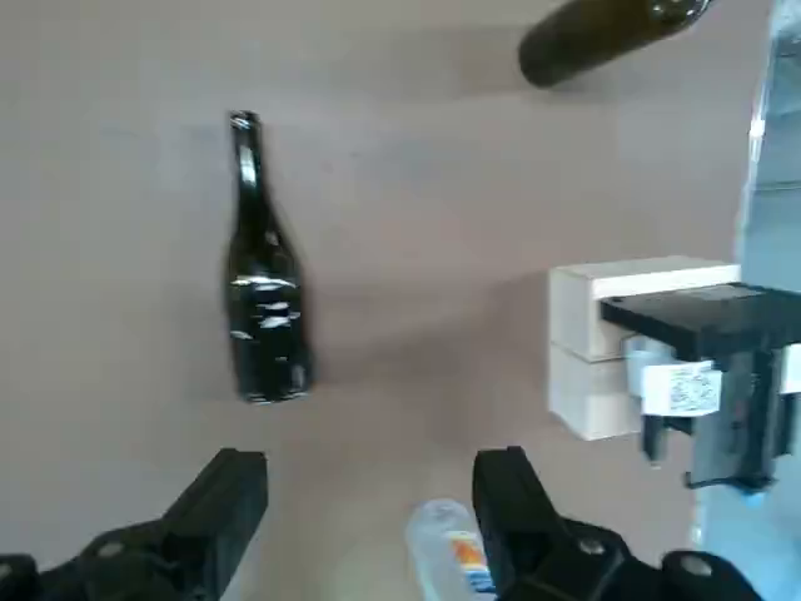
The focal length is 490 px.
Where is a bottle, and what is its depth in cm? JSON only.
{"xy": [263, 294], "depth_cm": 47.9}
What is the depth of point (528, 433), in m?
0.675
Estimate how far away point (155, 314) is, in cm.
53.7
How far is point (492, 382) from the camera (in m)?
0.646
